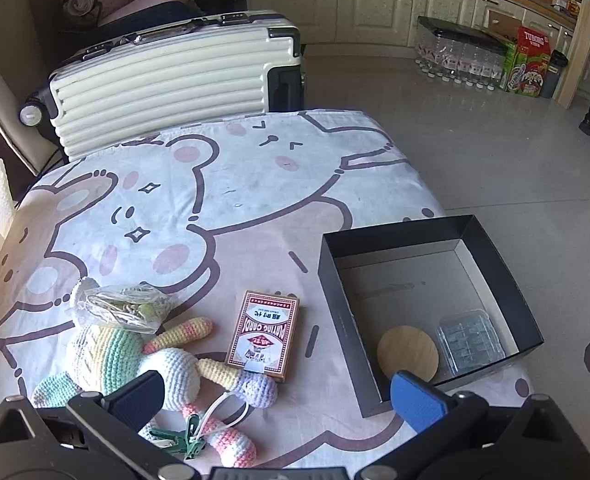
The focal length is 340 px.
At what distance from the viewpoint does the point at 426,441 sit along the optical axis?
6.6 cm

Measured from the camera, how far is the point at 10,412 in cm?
6.1

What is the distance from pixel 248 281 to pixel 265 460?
198 mm

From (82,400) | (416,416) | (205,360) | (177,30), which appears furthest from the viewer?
(177,30)

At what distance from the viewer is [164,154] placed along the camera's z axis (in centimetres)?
56.0

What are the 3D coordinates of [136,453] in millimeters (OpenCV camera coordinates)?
(-35, 46, 59)

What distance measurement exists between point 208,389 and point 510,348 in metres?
0.330

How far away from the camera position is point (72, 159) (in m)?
0.579

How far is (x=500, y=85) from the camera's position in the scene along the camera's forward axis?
4.197 ft

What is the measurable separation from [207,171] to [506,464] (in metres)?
0.531

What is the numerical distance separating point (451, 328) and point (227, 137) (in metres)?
0.467

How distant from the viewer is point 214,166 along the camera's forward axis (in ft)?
1.751

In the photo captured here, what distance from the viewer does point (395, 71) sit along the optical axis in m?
1.286

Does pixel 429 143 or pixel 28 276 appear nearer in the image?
pixel 28 276

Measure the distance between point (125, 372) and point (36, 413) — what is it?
238 mm

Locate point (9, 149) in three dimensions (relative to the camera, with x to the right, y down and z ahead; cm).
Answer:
(-53.4, -20.3, 47.6)

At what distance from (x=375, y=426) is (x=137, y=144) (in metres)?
0.591

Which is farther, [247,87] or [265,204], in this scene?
[247,87]

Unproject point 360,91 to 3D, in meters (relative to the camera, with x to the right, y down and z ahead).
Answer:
(0.230, -0.523, 1.115)

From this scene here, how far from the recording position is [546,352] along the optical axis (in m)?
0.503

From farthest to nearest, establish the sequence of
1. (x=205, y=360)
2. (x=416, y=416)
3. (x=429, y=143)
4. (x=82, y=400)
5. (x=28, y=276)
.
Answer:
(x=429, y=143) → (x=28, y=276) → (x=205, y=360) → (x=416, y=416) → (x=82, y=400)

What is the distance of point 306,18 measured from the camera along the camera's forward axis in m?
1.211

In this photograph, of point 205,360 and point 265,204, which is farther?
point 265,204
